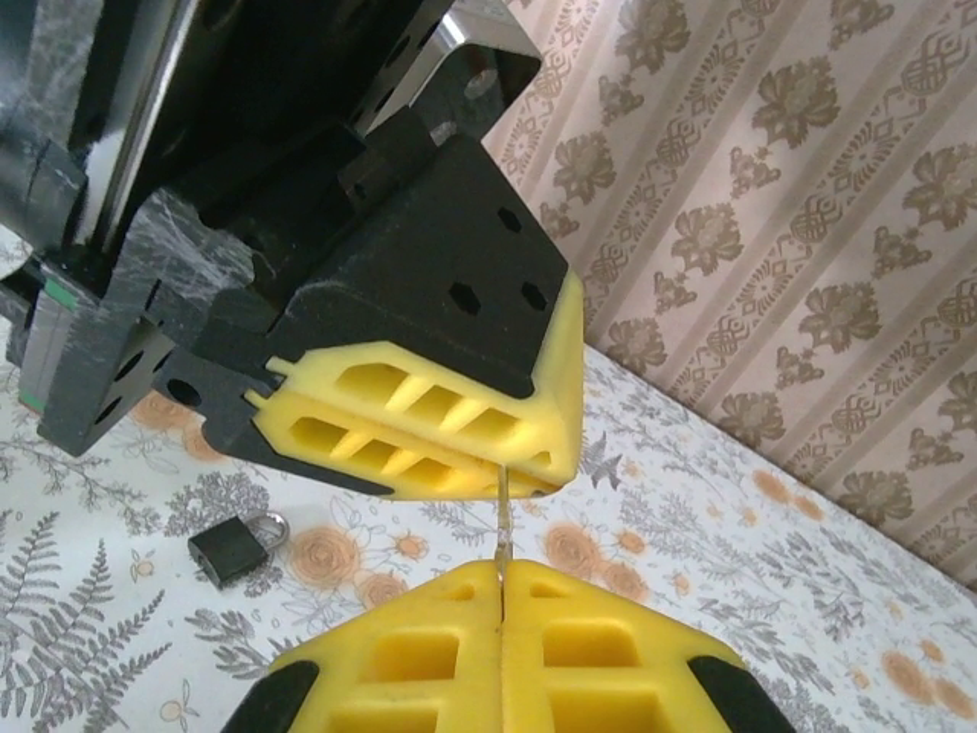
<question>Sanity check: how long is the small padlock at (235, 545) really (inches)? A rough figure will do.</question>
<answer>2 in</answer>
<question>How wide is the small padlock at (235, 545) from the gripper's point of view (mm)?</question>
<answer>31 mm</answer>
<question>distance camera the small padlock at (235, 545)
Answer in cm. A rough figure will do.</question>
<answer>32 cm</answer>
